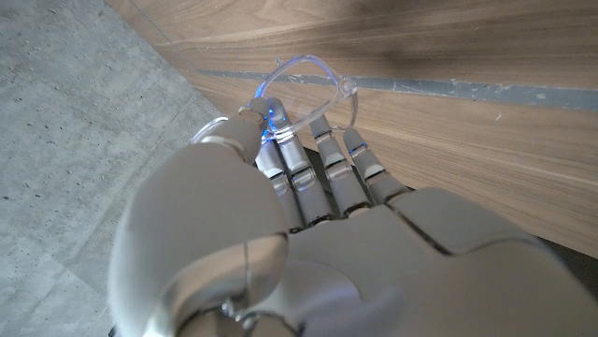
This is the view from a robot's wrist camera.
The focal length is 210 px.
[request] What's the distance to point [403, 62] from the camera position?
Options: 211 mm | 335 mm
[reply] 211 mm
[request] Can you tell how far point [208, 85] is from the camera?
Options: 374 mm | 1226 mm | 677 mm | 207 mm
[reply] 677 mm
[request] I need the depth offset of point [84, 116] relative to point [532, 210], please.
Options: 806 mm | 374 mm
[reply] 374 mm
